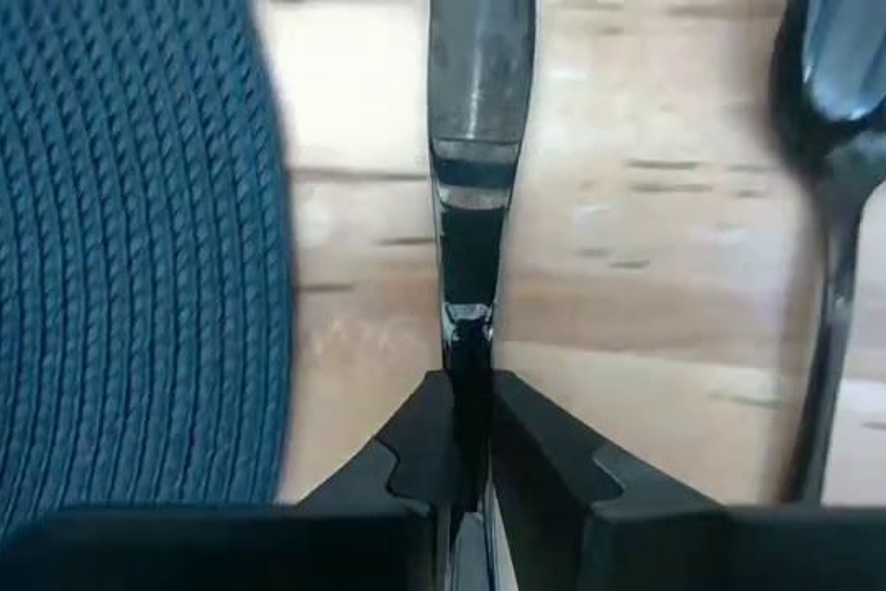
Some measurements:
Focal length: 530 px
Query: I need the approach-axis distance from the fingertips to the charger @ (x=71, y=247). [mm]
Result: 15 millimeters
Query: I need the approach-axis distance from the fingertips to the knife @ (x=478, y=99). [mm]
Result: 14 millimeters
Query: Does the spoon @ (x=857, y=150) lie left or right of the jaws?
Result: right
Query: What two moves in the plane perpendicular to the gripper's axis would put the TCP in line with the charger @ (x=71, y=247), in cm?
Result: 8.5 centimeters left and 2.6 centimeters up
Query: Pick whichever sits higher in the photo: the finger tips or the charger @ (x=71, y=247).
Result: the charger @ (x=71, y=247)
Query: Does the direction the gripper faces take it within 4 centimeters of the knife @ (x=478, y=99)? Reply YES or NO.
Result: NO
